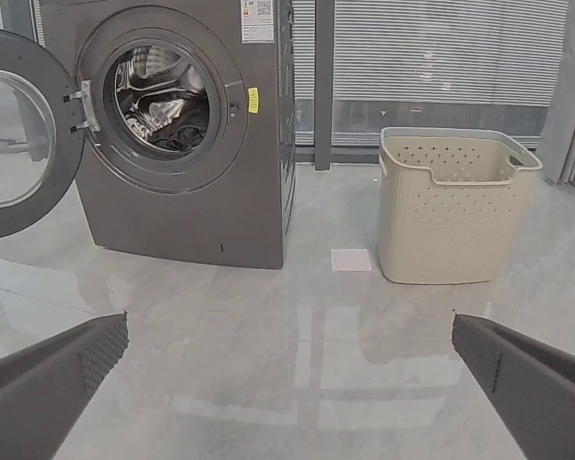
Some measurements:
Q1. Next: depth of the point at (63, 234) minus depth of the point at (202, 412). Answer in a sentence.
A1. The depth of the point at (63, 234) exceeds that of the point at (202, 412) by 43.1 cm.

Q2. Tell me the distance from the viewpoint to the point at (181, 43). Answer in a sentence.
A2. The range from the camera to the point at (181, 43) is 62.7 cm.

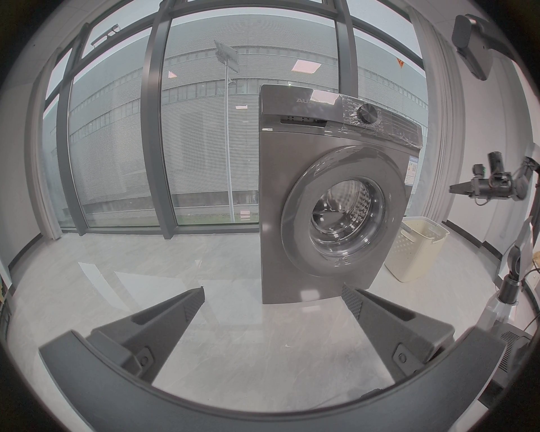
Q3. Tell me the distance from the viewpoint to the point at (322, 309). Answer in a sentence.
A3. The range from the camera to the point at (322, 309) is 59.9 cm.

